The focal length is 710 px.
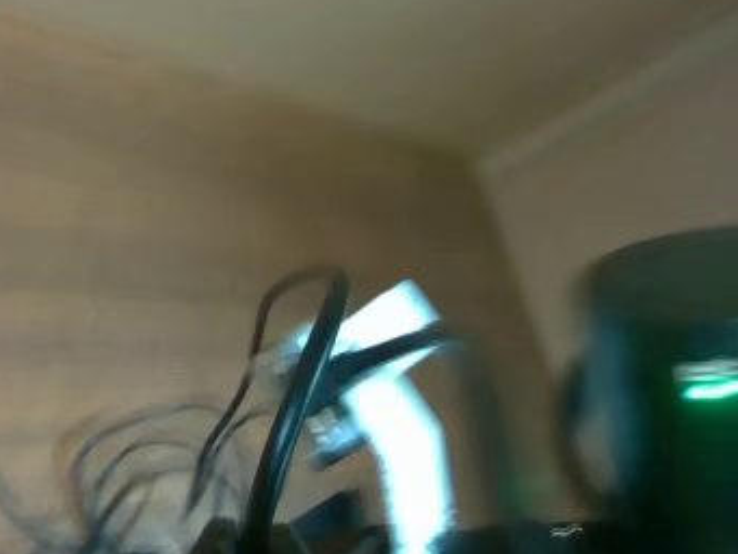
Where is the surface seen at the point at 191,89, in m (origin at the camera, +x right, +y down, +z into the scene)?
(-0.160, -0.168, 0.621)

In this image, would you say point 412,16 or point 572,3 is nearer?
point 412,16

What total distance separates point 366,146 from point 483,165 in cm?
26.2

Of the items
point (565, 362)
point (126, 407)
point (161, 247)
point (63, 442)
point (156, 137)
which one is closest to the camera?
point (63, 442)

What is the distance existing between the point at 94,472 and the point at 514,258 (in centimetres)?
68.6

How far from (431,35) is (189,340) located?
0.405m

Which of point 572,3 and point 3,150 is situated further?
point 572,3

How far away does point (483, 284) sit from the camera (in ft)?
2.914

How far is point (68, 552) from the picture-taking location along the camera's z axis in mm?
378

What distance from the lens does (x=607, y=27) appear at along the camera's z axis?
31.87 inches

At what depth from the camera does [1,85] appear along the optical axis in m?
0.469

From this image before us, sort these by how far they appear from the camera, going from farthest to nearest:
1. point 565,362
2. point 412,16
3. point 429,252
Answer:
point 565,362 → point 429,252 → point 412,16

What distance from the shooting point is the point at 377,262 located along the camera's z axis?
73.3cm

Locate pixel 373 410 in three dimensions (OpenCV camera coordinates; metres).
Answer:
(0.001, 0.037, 0.196)

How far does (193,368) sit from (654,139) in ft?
2.121

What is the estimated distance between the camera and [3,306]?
407 millimetres

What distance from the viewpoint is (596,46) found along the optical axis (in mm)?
842

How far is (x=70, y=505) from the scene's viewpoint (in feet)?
1.281

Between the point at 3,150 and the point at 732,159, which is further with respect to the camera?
the point at 732,159

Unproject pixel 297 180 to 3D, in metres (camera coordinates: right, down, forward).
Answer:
(-0.072, -0.093, 0.686)

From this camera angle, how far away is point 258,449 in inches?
20.39

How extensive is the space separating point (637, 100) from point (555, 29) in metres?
0.186

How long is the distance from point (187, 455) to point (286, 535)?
1.343 feet
